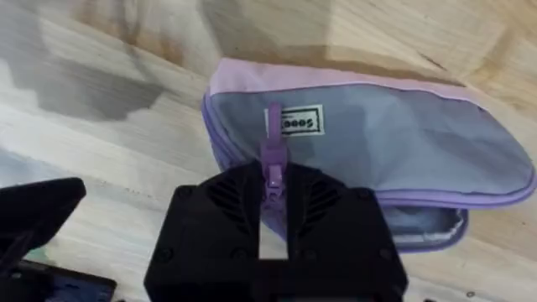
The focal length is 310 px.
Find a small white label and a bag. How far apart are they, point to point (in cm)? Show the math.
Small white label: pixel (303, 121), depth ≈ 21.3 cm
Bag: pixel (398, 135), depth ≈ 20.9 cm
Offset in the image plane ≈ 6.5 cm
Depth offset = 21.3 − 20.9 = 0.4 cm
Straight-line distance = √(offset in the image plane² + depth offset²) = √(6.5² + 0.4²) = 6.5 cm
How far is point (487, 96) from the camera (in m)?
0.257
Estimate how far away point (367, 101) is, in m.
0.213
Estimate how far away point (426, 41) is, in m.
0.230
